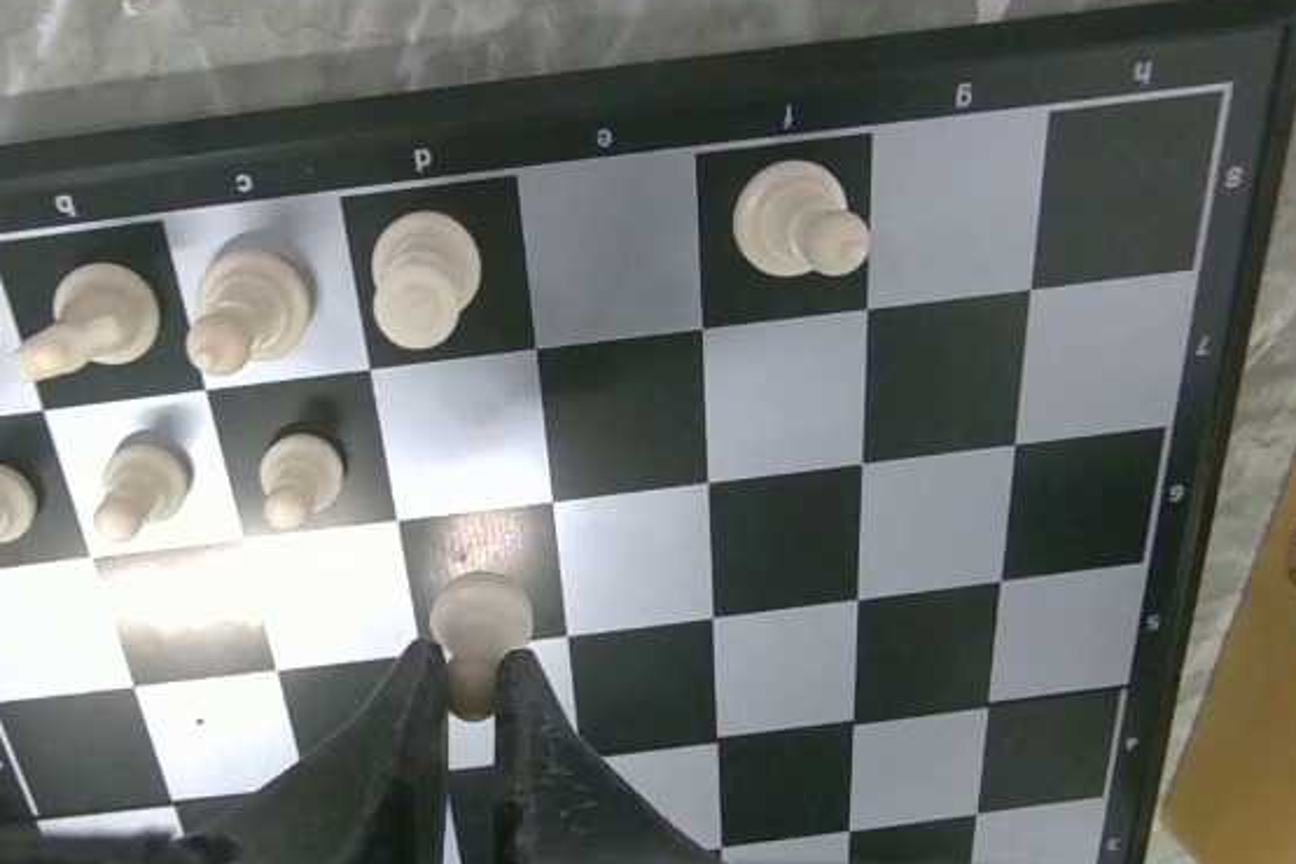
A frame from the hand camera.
| estimated width of the white pawn located at [802, 234] (cm) | 2 |
